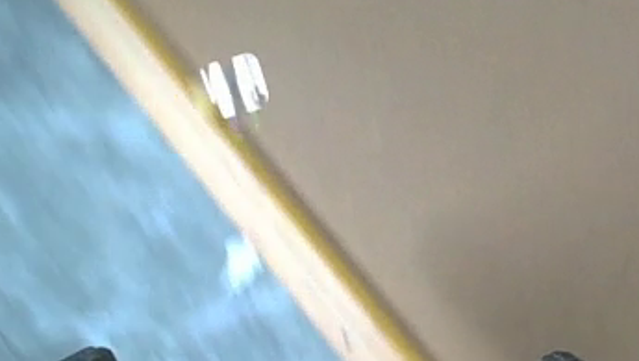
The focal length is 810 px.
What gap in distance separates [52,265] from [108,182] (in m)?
0.04

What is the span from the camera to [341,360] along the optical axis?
0.728 ft

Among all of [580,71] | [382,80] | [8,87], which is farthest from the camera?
[8,87]

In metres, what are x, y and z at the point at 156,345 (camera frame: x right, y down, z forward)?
(-0.055, 0.056, 0.270)

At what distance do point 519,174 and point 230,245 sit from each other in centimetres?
9.5

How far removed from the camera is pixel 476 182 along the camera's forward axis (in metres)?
0.22

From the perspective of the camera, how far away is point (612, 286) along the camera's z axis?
205 mm

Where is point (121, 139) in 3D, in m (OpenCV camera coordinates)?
(-0.066, -0.013, 0.274)

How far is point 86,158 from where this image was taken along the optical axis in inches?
11.04

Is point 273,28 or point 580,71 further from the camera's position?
point 273,28

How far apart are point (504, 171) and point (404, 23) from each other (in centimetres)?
4.9

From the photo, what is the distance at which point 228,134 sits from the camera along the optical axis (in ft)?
0.79

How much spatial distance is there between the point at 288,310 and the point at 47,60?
0.12 m

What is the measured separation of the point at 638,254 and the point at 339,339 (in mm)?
83

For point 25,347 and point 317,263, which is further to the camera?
point 25,347

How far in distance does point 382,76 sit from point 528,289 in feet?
0.23

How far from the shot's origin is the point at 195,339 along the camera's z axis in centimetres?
26.3

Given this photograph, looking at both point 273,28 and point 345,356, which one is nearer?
point 345,356

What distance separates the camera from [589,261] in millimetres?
207

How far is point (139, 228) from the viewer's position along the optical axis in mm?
272

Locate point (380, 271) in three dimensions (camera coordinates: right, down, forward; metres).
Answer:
(0.018, 0.026, 0.227)

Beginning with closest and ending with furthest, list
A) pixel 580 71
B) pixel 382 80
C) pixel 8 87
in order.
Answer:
1. pixel 580 71
2. pixel 382 80
3. pixel 8 87

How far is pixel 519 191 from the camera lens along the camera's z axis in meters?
0.21
